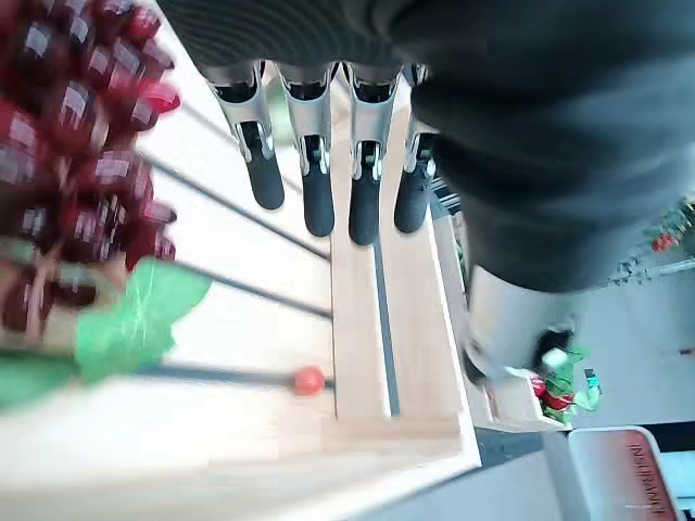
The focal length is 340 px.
Of the two, the spot at pixel (482, 60) and the spot at pixel (178, 129), which one is farther back?
A: the spot at pixel (482, 60)
B: the spot at pixel (178, 129)
-> B
If I drew a straight line from the spot at pixel (53, 504) to the spot at pixel (104, 477), how long would it be?
A: 4.0 centimetres
B: 0.4 centimetres
C: 0.8 centimetres
D: 1.8 centimetres
-> A
Which object, the spot at pixel (104, 477) or the spot at pixel (323, 46), has more distance to the camera?
A: the spot at pixel (104, 477)
B: the spot at pixel (323, 46)
-> A
